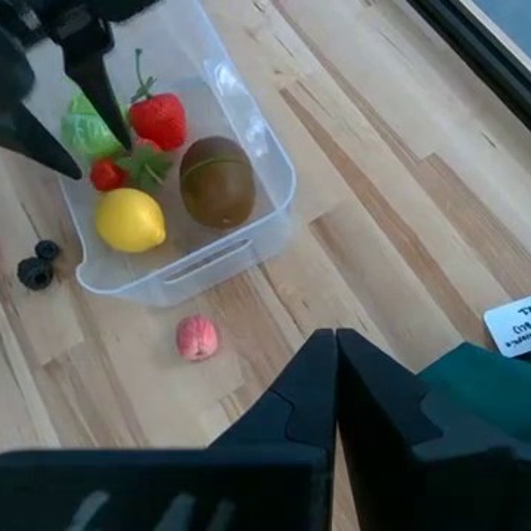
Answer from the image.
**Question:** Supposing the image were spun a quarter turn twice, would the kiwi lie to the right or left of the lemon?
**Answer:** left

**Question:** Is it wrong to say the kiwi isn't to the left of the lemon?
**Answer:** no

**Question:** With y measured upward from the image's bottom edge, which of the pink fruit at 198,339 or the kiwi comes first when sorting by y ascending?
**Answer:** the pink fruit

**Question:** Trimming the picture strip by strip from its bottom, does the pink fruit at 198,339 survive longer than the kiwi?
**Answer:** no

